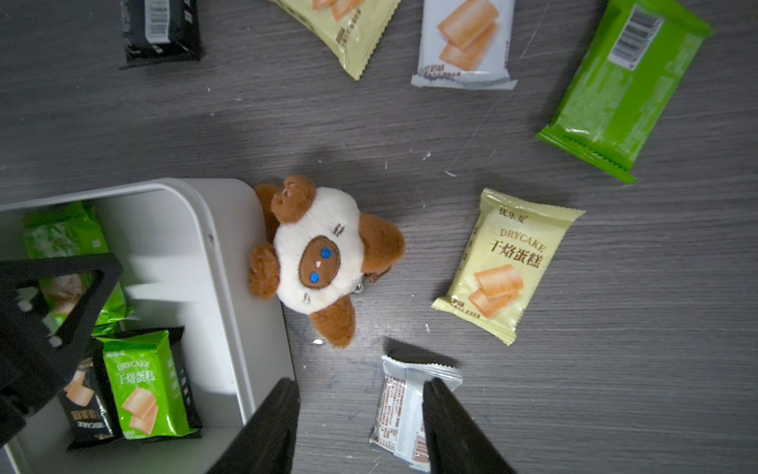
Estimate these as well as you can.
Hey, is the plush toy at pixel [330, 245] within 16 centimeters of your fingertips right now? Yes.
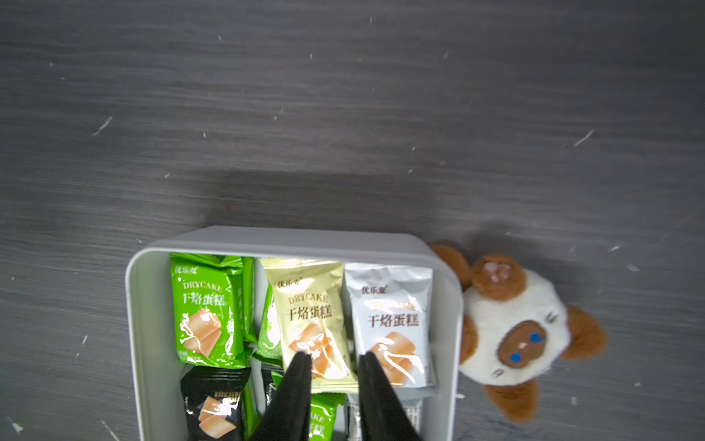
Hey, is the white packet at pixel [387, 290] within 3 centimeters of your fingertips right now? No.
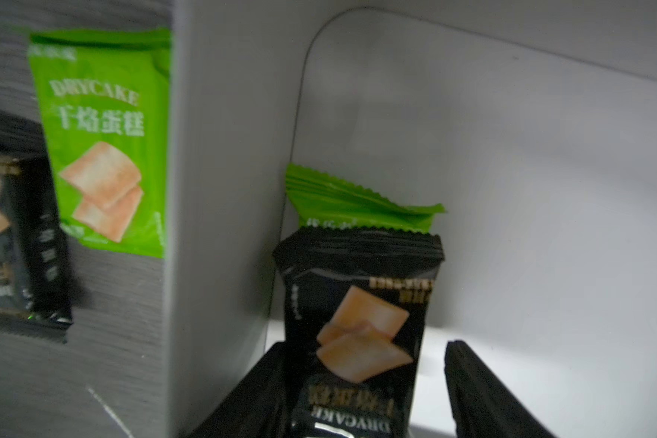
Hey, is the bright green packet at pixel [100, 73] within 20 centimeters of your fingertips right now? Yes.
